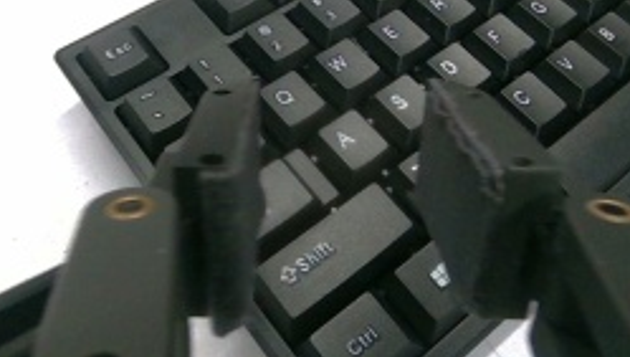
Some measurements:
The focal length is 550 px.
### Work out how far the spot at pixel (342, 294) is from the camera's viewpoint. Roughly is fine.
122 mm

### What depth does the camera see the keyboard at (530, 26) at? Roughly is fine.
162 mm

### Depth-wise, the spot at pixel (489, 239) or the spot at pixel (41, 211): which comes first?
the spot at pixel (489, 239)

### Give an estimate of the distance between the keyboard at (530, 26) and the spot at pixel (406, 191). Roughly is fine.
69 mm

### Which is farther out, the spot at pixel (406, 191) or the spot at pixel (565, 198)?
the spot at pixel (406, 191)

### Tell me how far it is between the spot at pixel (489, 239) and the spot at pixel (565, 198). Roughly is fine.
11 mm

